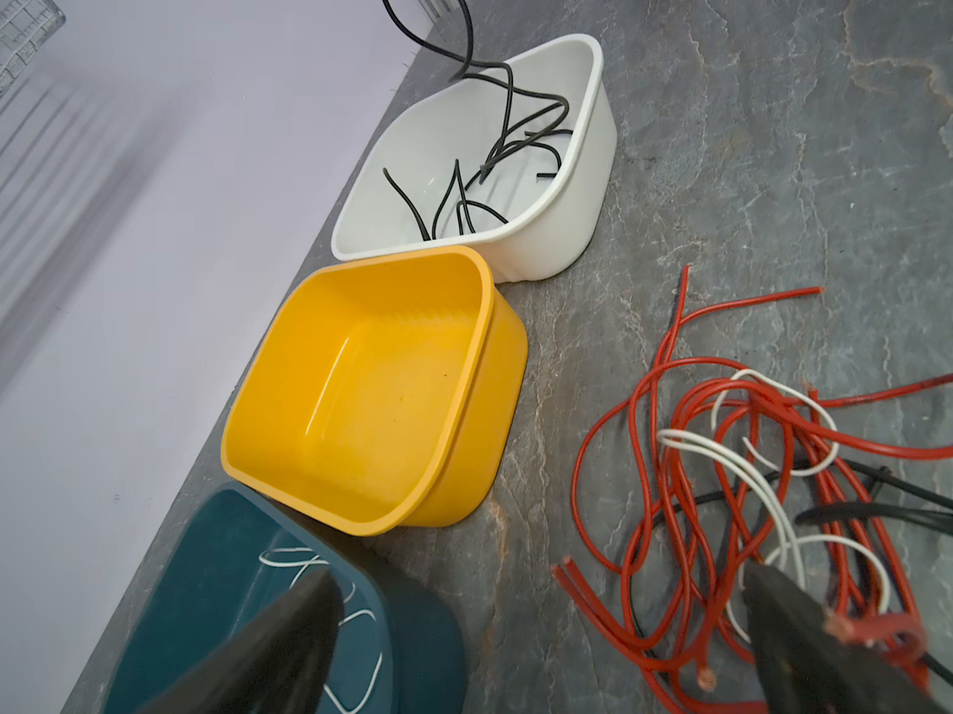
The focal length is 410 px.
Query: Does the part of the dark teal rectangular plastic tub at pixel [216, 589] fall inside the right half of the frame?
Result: No
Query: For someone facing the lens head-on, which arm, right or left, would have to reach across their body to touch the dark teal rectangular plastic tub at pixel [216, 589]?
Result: Left
